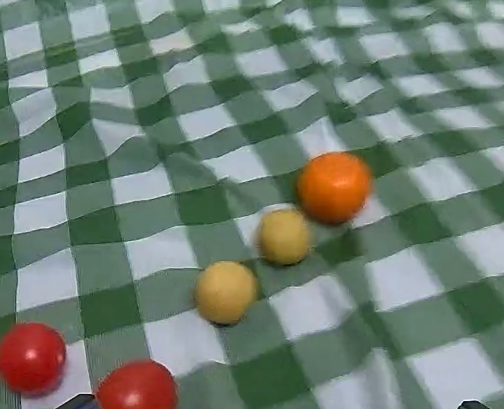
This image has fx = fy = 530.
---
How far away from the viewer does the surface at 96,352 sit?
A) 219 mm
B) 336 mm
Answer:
A
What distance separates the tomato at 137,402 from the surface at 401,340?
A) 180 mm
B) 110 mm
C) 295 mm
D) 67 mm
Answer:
B
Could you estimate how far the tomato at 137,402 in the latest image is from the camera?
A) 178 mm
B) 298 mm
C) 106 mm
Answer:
A
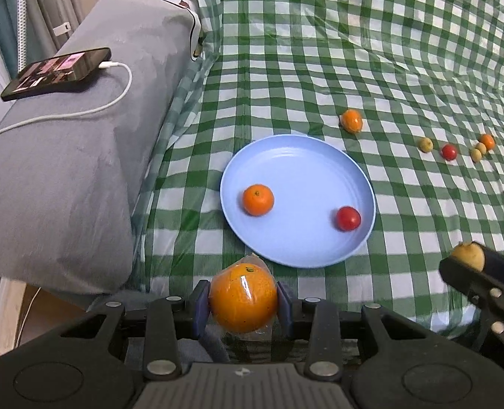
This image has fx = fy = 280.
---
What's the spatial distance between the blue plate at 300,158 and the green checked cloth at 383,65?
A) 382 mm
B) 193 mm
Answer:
A
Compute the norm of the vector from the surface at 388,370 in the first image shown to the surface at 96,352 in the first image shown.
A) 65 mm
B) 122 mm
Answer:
B
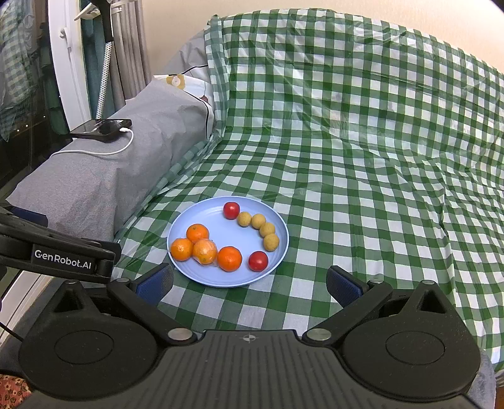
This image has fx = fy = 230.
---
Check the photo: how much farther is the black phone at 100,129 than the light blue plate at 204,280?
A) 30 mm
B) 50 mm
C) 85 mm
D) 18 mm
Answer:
B
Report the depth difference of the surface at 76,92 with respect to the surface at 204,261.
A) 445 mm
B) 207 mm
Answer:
A
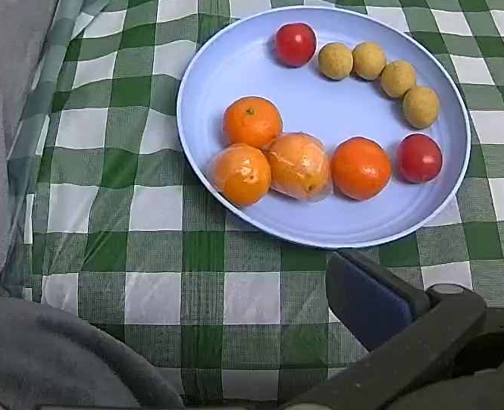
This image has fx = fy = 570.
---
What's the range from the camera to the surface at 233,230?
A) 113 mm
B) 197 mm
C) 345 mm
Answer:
C
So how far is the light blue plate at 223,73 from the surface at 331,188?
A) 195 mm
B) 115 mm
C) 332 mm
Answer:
B
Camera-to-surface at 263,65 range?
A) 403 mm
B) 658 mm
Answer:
A
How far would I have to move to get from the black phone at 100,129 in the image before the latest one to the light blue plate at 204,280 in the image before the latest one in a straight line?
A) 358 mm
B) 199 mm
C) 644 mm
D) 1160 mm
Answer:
A
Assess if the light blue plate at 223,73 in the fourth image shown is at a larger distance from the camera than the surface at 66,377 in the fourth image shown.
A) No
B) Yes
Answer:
B
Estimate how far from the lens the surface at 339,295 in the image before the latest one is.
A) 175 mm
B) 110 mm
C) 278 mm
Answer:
B
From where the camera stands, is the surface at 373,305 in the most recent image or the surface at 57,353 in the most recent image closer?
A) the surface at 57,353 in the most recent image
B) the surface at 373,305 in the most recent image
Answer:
B
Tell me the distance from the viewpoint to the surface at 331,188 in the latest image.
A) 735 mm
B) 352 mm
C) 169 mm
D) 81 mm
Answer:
B
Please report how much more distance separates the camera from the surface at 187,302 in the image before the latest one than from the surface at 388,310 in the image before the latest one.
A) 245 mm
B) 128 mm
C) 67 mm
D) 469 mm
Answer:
A
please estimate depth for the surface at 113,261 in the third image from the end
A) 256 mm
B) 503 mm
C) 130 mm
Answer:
A
